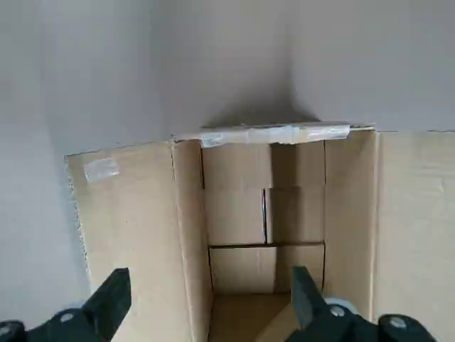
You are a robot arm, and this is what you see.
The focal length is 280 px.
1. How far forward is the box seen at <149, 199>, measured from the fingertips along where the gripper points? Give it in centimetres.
14.6 cm
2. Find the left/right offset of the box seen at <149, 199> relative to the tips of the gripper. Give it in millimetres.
Left: 78 mm
